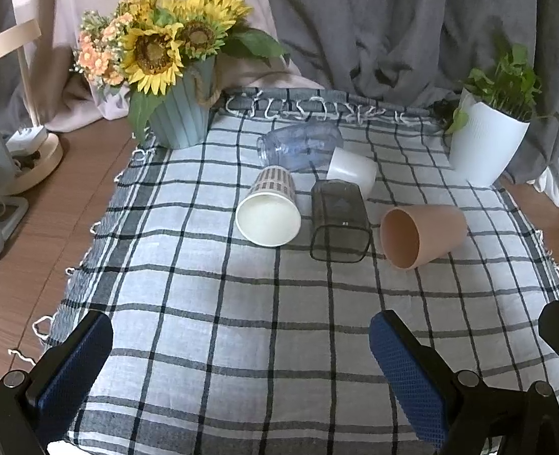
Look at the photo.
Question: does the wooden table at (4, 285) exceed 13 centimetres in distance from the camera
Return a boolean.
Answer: True

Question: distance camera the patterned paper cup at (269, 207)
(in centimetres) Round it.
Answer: 35 centimetres.

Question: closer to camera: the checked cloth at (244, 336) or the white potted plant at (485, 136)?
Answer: The checked cloth.

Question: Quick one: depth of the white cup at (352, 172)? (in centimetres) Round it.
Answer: 40 centimetres.

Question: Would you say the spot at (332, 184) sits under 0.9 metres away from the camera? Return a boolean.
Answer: True

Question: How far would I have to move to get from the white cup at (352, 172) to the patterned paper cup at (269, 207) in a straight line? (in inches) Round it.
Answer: 5 inches.

